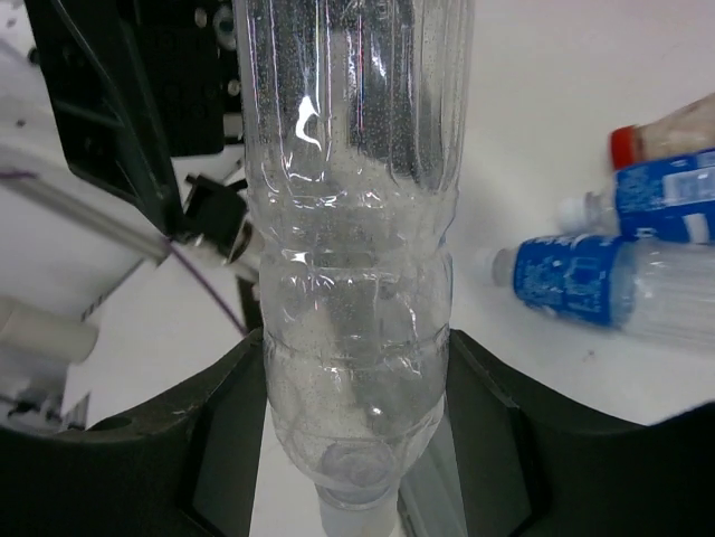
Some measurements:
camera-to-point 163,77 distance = 167 millimeters
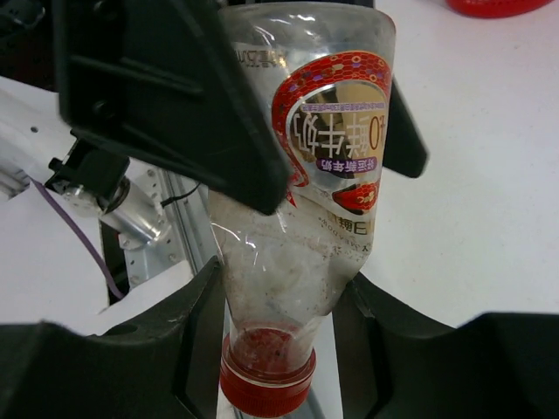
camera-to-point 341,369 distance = 111 millimeters
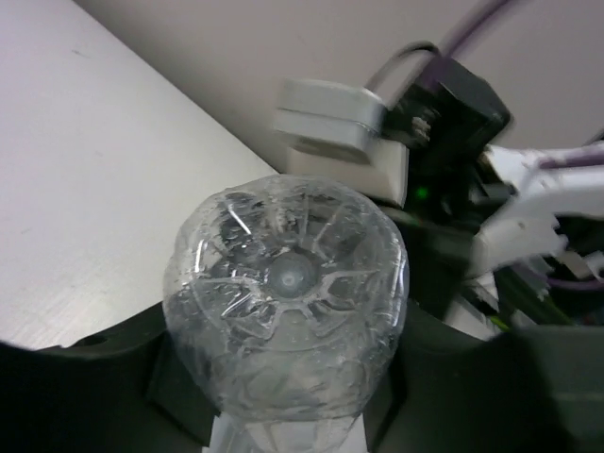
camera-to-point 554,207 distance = 323 millimeters
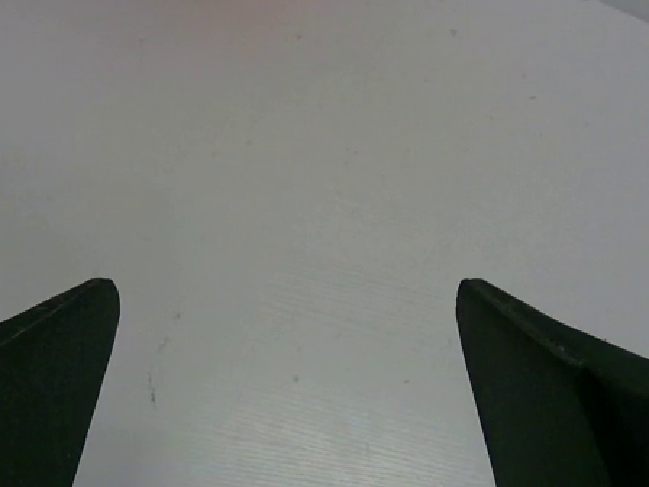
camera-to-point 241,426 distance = 367 millimeters
